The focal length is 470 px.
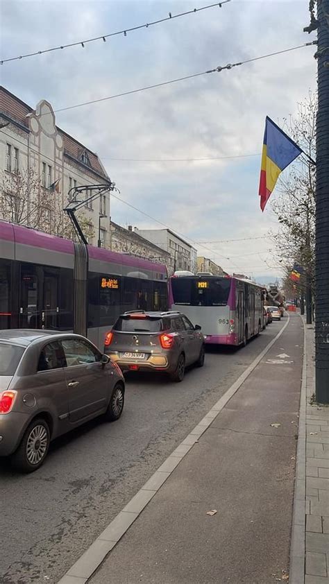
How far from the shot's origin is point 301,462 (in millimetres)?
5250

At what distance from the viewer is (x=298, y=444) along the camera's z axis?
594cm

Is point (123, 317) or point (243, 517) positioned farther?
point (123, 317)

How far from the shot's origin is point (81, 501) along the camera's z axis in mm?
4453

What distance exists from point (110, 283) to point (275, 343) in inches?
411

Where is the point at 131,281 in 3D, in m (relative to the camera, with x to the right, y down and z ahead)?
(-1.09, -0.35, 15.65)

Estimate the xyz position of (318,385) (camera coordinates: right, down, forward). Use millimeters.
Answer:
(2604, 1574, 8008)

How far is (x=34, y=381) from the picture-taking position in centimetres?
520

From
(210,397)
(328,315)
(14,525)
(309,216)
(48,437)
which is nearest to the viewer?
(14,525)

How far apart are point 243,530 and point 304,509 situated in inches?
24.6

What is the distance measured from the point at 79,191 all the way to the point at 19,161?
1446 centimetres

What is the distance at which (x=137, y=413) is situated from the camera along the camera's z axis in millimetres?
7934

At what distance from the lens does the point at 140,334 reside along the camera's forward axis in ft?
34.1

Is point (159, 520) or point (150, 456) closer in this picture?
point (159, 520)

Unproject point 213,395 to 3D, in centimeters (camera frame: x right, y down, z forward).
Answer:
(98, 207, 948)

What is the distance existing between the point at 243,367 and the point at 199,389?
379cm

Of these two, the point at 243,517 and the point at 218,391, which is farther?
the point at 218,391

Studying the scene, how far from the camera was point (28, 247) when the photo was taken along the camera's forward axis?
10.2m

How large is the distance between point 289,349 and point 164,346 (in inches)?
397

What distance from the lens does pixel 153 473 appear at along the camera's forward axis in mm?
5180

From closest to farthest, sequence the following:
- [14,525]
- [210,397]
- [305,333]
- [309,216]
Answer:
1. [14,525]
2. [210,397]
3. [309,216]
4. [305,333]

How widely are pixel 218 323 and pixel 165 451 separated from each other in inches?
420

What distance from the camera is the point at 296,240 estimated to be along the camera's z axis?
18516 mm
